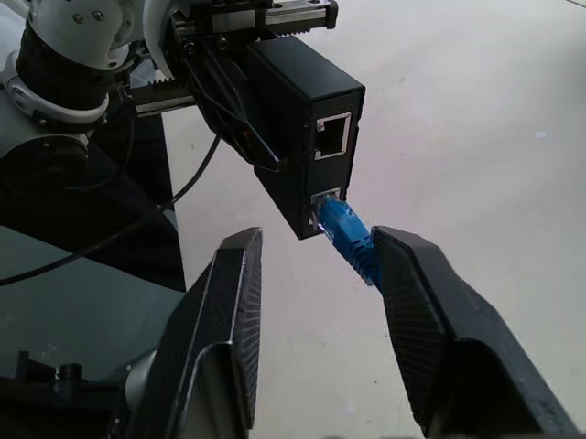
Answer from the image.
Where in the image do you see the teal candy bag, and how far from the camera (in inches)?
teal candy bag not found
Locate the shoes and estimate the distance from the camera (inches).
not in view
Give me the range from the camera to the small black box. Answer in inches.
4.2
